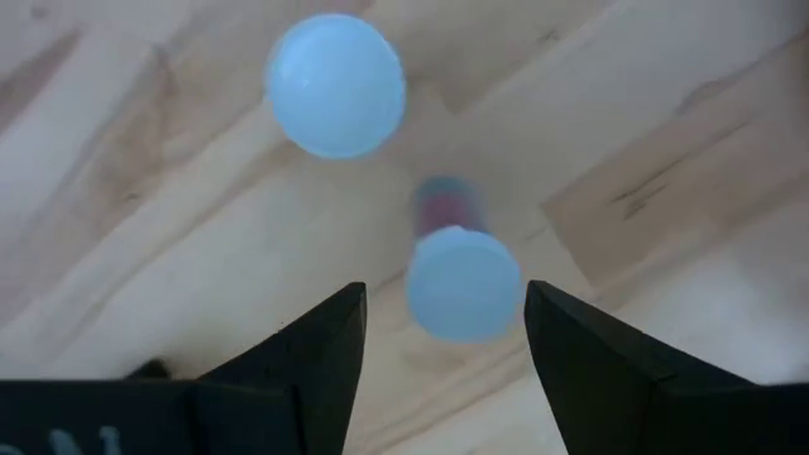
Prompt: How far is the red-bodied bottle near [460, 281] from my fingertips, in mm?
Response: around 14 mm

